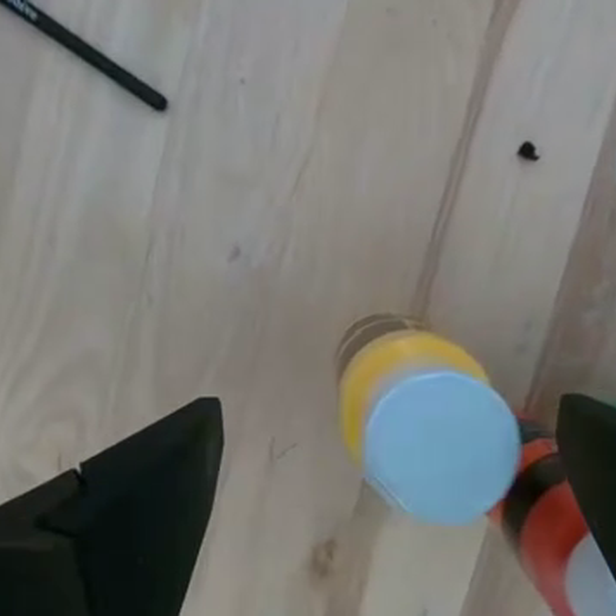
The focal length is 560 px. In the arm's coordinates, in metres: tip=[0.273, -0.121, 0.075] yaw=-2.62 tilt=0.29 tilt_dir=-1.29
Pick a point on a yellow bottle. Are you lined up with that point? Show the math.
Yellow bottle: at (426, 424)
Where the gripper would land: (386, 415)
Error right in the image ≈ 0.004 m
Error up in the image ≈ 0.002 m
Image right, in the arm's axes = (cos(yaw), sin(yaw)) = (cos(-2.62), sin(-2.62)) = (-0.867, -0.498)
Image up, in the arm's axes = (-sin(yaw), cos(yaw)) = (0.498, -0.867)
Move = error right × image right + error up × image up = 0.004 × (-0.867, -0.498) + 0.002 × (0.498, -0.867) = (-0.002, -0.004) m
New position = tip + move = (0.273, -0.121) + (-0.002, -0.004) = (0.271, -0.125) m
Length of the move = √((-0.002)² + (-0.004)²) = 0.004 m
Lined up (within 0.02 m)? 0.004 < 0.02, so yes
